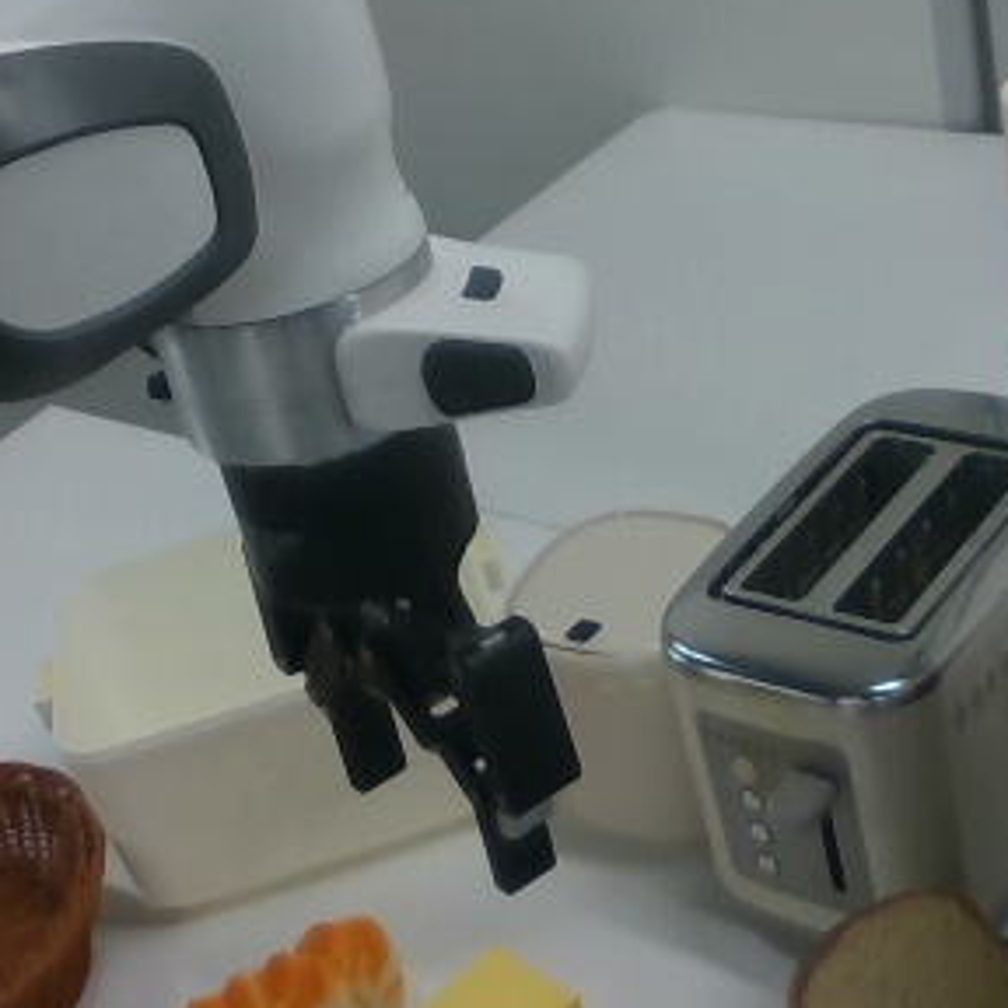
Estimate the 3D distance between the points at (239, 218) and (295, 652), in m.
0.227
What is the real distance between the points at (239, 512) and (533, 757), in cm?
12.1
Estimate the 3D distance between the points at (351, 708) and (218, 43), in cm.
27.5
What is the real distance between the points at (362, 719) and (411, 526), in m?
0.134
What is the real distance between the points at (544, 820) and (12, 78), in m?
0.293
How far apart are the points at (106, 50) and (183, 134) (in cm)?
2.8
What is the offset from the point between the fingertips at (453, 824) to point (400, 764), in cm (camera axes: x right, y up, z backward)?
-2.1, 1.7, -3.5
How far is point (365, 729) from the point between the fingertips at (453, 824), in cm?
4.9
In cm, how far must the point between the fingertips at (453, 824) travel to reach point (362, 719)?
5.2
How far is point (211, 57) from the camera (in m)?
0.559
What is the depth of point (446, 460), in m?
0.655
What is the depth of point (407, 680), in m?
0.677
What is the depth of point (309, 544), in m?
0.643
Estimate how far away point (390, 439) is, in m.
0.657
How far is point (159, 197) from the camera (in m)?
0.544
